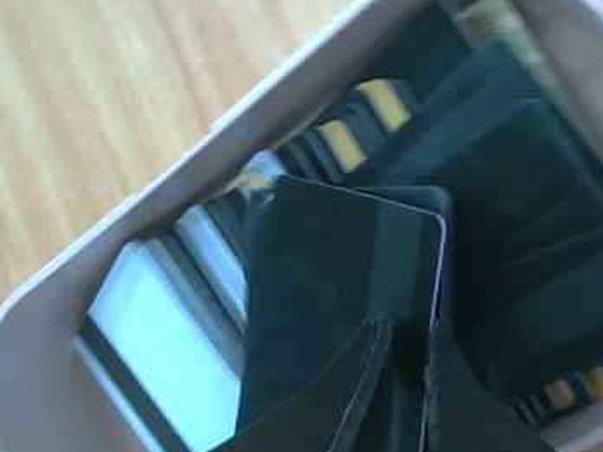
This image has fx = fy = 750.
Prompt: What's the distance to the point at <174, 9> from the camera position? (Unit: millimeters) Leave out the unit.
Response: 221

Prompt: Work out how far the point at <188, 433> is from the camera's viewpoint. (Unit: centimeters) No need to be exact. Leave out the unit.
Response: 20

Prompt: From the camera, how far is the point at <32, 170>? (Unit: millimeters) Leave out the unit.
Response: 250

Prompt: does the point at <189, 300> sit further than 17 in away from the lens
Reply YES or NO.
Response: NO

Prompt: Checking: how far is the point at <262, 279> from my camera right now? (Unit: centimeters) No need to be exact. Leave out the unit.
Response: 17

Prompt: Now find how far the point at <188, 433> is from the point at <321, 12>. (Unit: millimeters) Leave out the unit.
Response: 117

